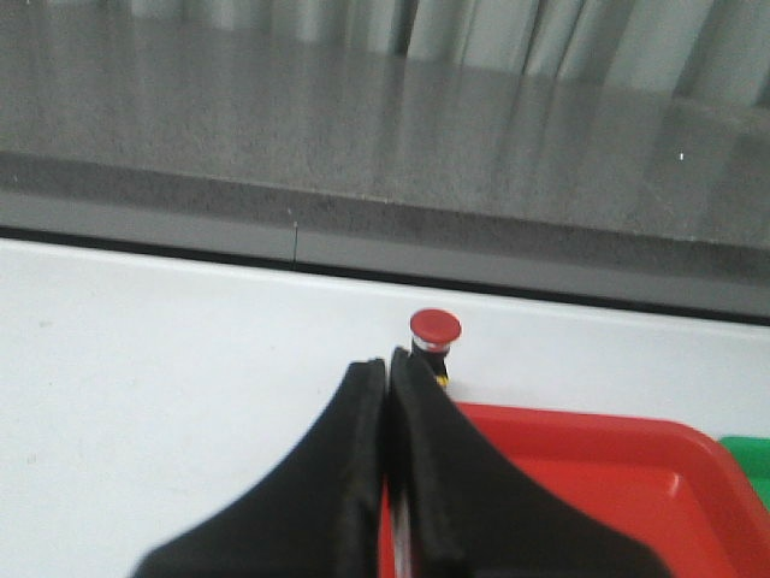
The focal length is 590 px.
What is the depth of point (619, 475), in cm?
43.3
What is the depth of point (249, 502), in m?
0.068
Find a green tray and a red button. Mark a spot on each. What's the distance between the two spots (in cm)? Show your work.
Green tray: at (750, 452), depth ~ 44.3 cm
Red button: at (434, 325), depth ~ 43.4 cm
Offset in the image plane ~ 25.4 cm
Depth offset = 44.3 - 43.4 = 0.9 cm
Total distance = sqrt(offset in the image plane**2 + depth offset**2) = sqrt(25.4**2 + 0.9**2) = 25.4 cm
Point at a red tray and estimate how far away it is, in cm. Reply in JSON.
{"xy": [656, 481], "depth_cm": 43.3}
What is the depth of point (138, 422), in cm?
41.8
